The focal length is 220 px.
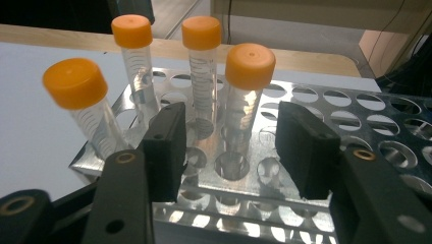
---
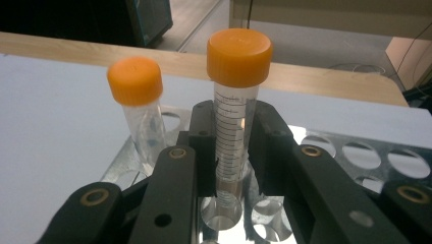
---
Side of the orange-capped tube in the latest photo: left.
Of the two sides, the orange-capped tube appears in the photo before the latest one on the left.
